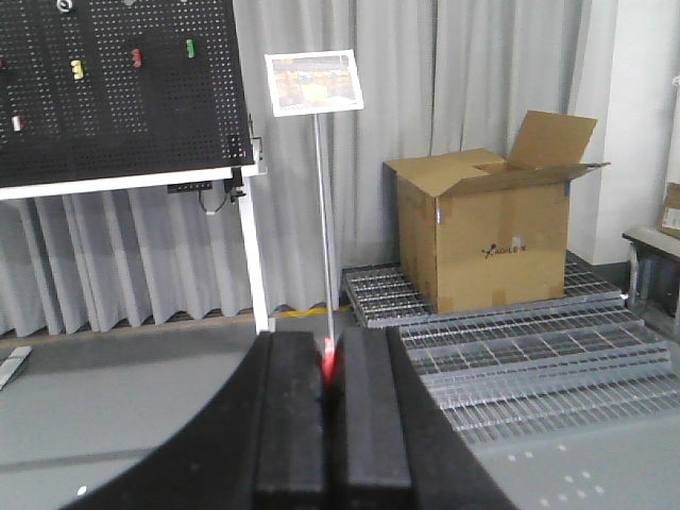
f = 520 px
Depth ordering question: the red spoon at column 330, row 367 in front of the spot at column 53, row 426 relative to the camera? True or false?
True
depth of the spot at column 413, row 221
Roughly 2.03 m
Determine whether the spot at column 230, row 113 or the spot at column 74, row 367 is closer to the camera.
The spot at column 230, row 113
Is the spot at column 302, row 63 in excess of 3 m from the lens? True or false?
False
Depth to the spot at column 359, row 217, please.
Roughly 2.43 m
